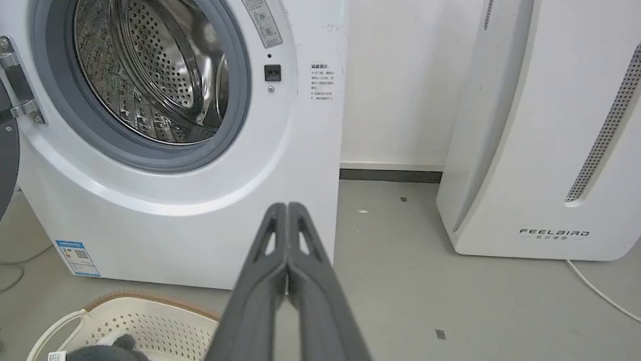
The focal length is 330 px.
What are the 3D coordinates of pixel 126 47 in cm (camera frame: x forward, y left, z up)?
(77.9, 49.4, 34.1)

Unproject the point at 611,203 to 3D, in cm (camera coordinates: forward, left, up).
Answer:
(69.4, -57.7, -4.7)

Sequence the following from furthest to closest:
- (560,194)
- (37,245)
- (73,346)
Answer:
1. (37,245)
2. (560,194)
3. (73,346)

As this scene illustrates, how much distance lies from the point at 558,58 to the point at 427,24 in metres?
0.384

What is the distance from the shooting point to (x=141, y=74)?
79.1 centimetres

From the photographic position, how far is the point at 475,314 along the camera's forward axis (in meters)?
0.688

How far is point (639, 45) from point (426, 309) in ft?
1.853

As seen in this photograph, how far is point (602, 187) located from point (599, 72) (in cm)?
24.2

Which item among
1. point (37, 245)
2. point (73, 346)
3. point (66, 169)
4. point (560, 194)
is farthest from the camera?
point (37, 245)

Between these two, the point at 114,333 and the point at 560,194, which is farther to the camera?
the point at 560,194

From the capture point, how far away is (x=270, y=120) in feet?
1.566

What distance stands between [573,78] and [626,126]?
0.143 meters

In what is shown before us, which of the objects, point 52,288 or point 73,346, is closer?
point 73,346

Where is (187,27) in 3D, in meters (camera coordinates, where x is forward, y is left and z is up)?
(0.757, 0.320, 0.369)

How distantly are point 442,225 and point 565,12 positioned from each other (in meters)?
0.551

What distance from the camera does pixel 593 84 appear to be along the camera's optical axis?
56.4cm

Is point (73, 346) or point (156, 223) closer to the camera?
point (73, 346)

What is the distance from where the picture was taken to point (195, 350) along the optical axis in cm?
54.2

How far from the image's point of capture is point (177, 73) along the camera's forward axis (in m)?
0.810

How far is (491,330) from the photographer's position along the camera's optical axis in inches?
25.92

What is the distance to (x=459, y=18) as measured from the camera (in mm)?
847

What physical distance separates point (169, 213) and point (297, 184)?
25.1 centimetres

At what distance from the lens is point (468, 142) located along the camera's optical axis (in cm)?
75.3
